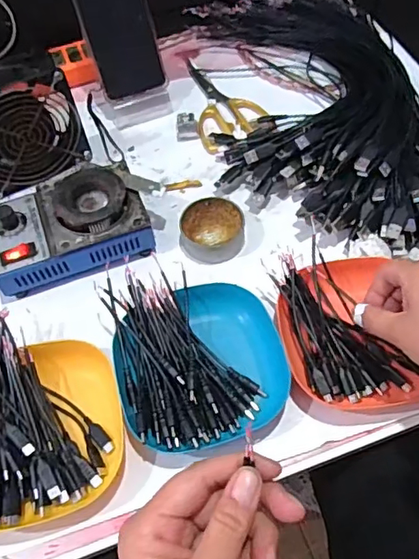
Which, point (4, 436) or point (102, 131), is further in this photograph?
point (102, 131)

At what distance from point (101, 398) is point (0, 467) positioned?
0.294 ft

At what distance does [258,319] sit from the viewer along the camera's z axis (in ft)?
1.489

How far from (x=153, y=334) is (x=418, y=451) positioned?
24.1 cm

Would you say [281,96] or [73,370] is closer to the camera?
[73,370]

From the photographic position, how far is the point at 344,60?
2.124 ft

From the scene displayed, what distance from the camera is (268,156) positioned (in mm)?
540

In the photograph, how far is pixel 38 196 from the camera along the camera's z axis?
524mm

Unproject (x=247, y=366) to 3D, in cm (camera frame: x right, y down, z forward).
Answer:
(3.3, 7.5, 44.8)

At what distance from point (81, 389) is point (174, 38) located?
1.619 ft

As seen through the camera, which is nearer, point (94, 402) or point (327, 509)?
point (94, 402)

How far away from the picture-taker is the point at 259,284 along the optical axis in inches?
19.81

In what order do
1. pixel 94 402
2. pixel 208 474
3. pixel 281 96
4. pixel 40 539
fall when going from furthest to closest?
1. pixel 281 96
2. pixel 94 402
3. pixel 40 539
4. pixel 208 474

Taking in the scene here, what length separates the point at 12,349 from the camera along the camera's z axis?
0.440 metres

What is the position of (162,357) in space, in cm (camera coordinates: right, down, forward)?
(-3.9, 6.5, 43.8)

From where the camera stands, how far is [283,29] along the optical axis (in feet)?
2.262

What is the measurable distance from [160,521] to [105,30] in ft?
1.736

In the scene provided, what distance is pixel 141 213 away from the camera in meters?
0.507

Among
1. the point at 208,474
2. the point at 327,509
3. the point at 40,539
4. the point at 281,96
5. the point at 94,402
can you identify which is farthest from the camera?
the point at 281,96

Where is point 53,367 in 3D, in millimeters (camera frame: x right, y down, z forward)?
(-138, 78, 467)

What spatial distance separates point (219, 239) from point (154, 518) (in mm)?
319

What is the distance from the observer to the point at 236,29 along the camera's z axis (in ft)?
2.297

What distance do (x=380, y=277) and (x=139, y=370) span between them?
0.701 feet
